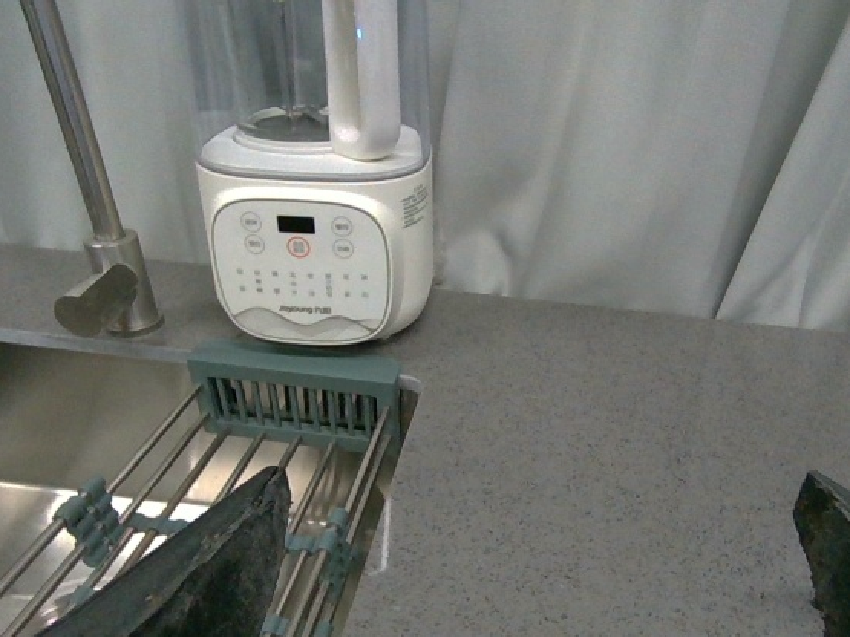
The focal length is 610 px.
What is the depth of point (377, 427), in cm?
52.7
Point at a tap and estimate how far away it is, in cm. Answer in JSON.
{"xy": [100, 274], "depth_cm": 51.8}
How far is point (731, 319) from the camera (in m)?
0.68
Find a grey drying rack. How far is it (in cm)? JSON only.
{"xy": [297, 397], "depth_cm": 56.7}
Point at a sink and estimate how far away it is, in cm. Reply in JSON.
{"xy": [83, 444], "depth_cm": 62.5}
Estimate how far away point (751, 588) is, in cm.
38.1
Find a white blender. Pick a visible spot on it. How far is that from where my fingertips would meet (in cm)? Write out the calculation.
Where the fingertips would meet: pixel (542, 486), depth ≈ 10.2 cm
White blender: pixel (322, 231), depth ≈ 48.6 cm
Ahead = object depth − fingertip depth = 48.6 − 10.2 = 38.4 cm
Right of the fingertips ≈ -13.6 cm
Down from the fingertips ≈ -13.3 cm
Total distance = √(ahead² + right² + down²) = √(38.4² + (-13.6)² + (-13.3)²) = 42.9 cm
